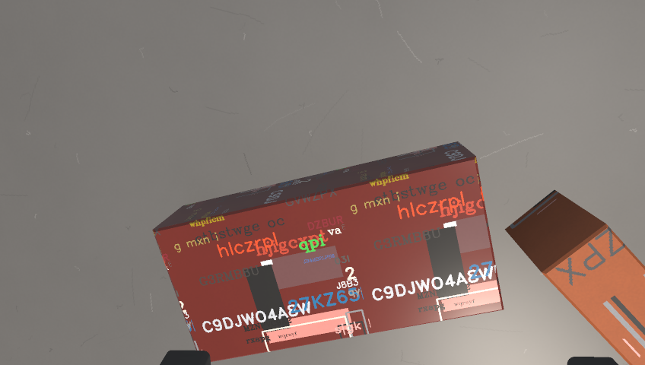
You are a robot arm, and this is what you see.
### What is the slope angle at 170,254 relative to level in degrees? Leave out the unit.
0

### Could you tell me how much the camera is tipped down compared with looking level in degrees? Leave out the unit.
74

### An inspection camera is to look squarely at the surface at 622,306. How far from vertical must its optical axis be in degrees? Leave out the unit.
0

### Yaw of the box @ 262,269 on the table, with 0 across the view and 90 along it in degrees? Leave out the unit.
15

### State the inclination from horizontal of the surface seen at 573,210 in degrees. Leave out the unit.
90

